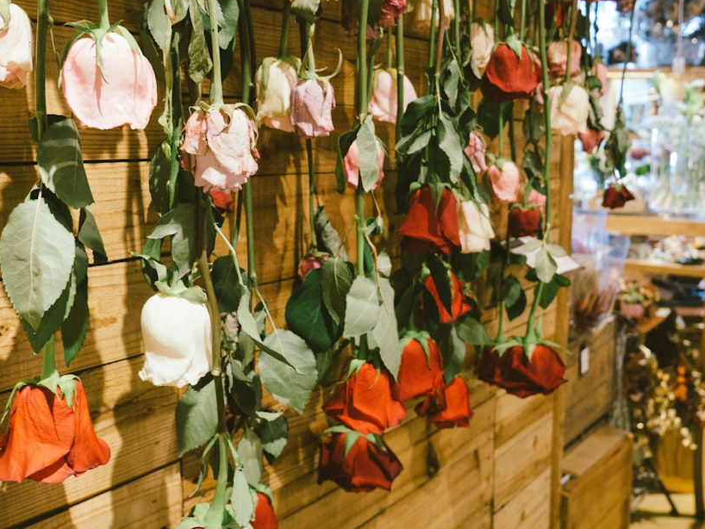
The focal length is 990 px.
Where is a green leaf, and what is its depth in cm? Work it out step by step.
Location: (34, 259)
Edge pixels: (34, 328), (38, 196)
Size in the image = sqrt((38 - 34)**2 + (328 - 196)**2) = 132 px
Physical size ~ 7.1 cm
Distance from the camera = focal length * physical size / size in the image = 990 * 7.1 / 132 = 53.2 cm
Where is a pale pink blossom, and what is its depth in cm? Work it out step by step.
Location: (109, 83)
Edge pixels: (71, 44), (147, 123)
Size in the image = sqrt((147 - 71)**2 + (123 - 44)**2) = 110 px
Physical size ~ 5.9 cm
Distance from the camera = focal length * physical size / size in the image = 990 * 5.9 / 110 = 53.1 cm
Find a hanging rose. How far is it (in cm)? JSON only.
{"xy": [48, 435], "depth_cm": 53.8}
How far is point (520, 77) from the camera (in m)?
0.801
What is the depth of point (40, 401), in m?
0.547
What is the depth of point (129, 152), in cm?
67.0
